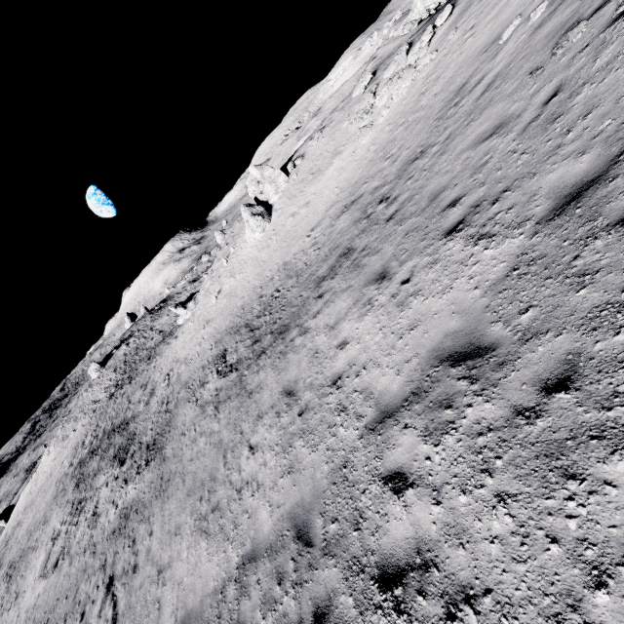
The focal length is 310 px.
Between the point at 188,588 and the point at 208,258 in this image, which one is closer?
the point at 188,588

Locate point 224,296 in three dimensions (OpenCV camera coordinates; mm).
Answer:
(-7329, -1269, 26203)

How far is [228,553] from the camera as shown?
7.25 metres

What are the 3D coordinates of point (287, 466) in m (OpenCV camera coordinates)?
(-0.57, 3.57, 7.20)

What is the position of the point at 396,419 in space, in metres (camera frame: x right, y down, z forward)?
(1.35, 1.72, 4.98)

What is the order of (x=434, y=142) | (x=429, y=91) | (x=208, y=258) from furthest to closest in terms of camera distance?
1. (x=208, y=258)
2. (x=429, y=91)
3. (x=434, y=142)

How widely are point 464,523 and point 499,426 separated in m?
1.04

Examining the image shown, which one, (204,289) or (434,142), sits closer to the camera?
(434,142)

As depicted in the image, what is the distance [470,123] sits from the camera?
8680mm

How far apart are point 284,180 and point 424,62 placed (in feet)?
43.4

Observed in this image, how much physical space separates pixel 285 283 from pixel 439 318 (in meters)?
12.8

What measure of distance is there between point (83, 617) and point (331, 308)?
15270 millimetres

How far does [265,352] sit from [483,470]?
1097 centimetres

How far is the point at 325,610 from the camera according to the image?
4168 mm

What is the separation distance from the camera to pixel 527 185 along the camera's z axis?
5094mm

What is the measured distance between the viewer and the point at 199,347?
948 inches

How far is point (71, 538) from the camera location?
19.7 m

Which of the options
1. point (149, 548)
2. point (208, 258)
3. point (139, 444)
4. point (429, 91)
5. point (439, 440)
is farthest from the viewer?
point (208, 258)

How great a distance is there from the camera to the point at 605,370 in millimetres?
2713

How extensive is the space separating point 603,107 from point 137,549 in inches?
702

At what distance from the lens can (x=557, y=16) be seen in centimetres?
745

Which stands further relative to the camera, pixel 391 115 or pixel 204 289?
pixel 204 289

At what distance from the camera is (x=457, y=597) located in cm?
289
